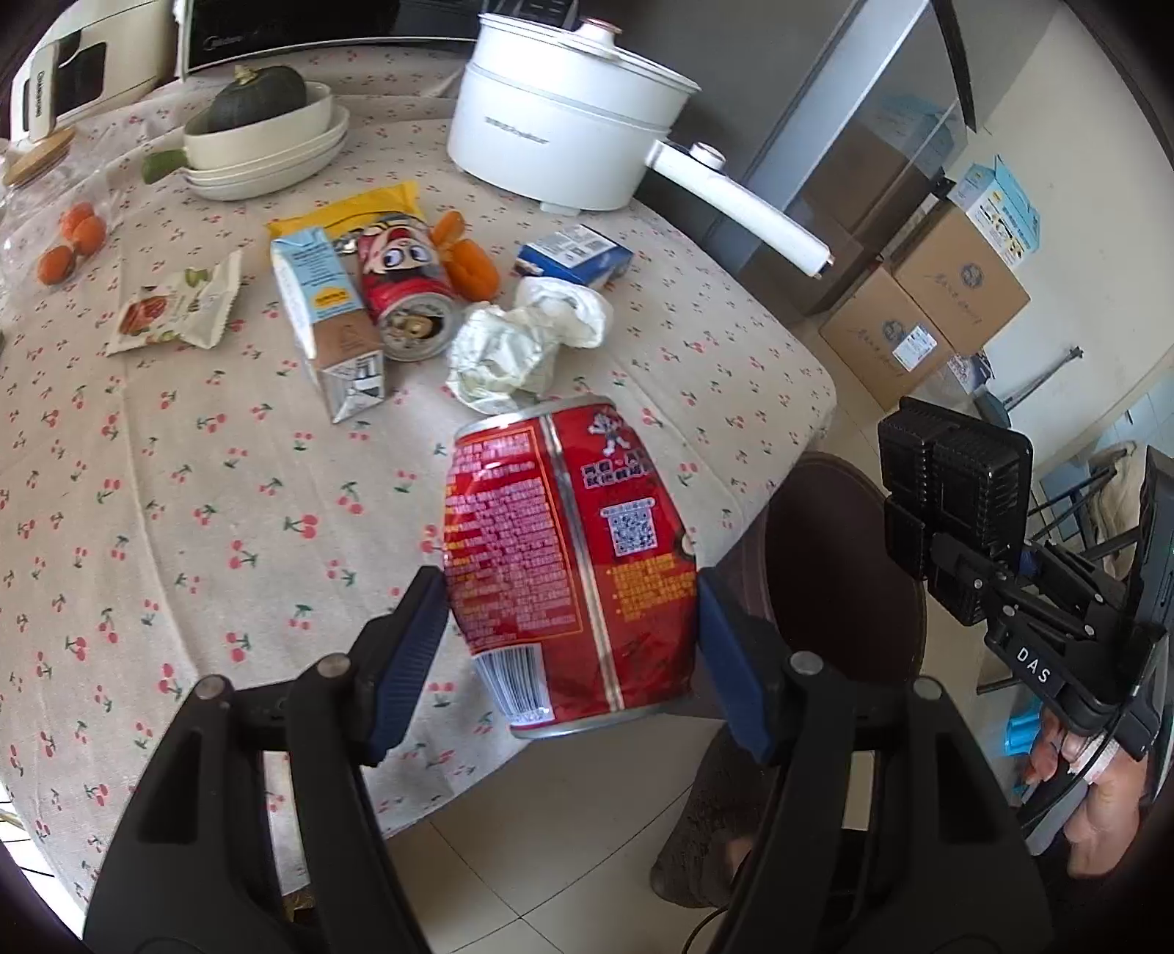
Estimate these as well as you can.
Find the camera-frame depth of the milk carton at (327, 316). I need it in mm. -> 192 millimeters.
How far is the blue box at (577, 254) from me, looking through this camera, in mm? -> Roughly 320 millimeters.
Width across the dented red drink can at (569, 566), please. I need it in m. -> It's about 0.061 meters across.
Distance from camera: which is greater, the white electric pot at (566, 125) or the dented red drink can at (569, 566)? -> The farther one is the white electric pot.
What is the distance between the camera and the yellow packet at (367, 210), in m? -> 0.271 meters or so.
